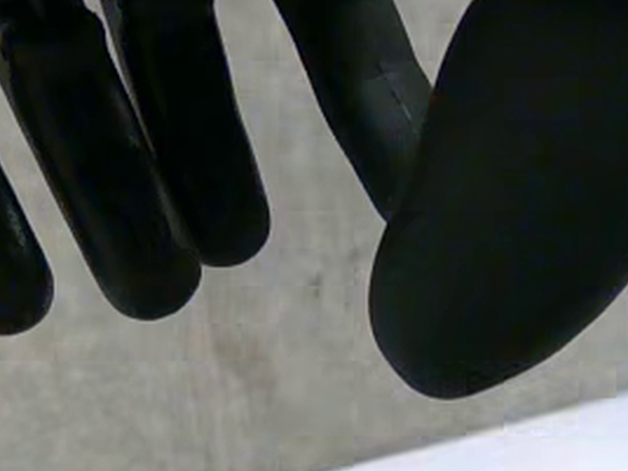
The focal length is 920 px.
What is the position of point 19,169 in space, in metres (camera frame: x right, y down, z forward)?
(-0.207, -0.045, 0.646)

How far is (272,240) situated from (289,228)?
1.6 cm

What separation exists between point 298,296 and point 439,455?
0.168 meters

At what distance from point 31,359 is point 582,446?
1.368 ft

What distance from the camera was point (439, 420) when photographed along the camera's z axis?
76.2 cm

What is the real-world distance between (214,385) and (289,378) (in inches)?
2.40

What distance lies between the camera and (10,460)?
0.635 m

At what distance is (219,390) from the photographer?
0.694 meters

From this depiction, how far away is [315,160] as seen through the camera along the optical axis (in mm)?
727

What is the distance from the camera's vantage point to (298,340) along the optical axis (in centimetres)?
71.9

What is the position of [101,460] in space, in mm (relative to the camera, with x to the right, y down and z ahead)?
(-156, 165, 658)

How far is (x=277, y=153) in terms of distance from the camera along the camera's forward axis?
0.716 m

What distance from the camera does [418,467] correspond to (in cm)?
69.8

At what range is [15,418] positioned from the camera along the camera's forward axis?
63.7cm

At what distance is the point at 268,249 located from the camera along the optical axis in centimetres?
71.2

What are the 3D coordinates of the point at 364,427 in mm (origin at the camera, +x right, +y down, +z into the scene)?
(40, 156, 737)

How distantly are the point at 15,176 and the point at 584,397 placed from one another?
1.696 ft
